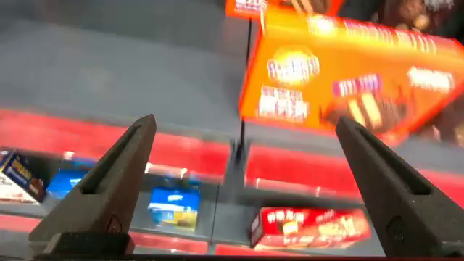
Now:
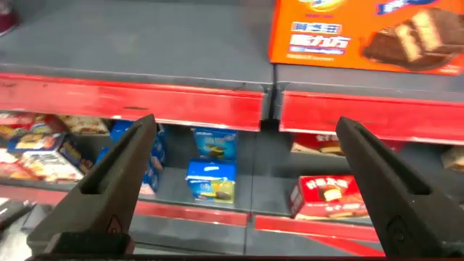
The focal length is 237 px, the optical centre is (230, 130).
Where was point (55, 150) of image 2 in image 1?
[1, 169]
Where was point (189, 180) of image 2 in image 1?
[152, 208]
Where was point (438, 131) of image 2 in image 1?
hidden
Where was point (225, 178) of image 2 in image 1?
[188, 207]
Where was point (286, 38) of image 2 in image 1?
[256, 97]
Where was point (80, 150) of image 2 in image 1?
[31, 169]
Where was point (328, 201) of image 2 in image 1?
[285, 233]
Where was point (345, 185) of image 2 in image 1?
[302, 219]
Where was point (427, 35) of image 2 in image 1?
[371, 110]
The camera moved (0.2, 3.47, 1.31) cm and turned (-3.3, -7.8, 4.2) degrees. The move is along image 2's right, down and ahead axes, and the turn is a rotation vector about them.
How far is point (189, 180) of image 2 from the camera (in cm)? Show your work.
Match in image 1: (152, 208)
Lens distortion: small
Corrected for the turn = (152, 208) rotated by (3.3, 7.8, -4.2) degrees = (192, 195)
Shift in y = 195 - 180 = 15 px
Pixels from centre = 195 - 130 = 65 px
Depth = (focal length * move down - pixels from centre * move ahead) / shift = (237 * 3.47 - 65 * 1.31) / 15 = (822.39 - 85.15) / 15 = 737.24 / 15 = 49.1 cm
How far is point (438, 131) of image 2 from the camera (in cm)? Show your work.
Match in image 1: hidden, so can't triangulate
Depth by eye: about 21.8 cm
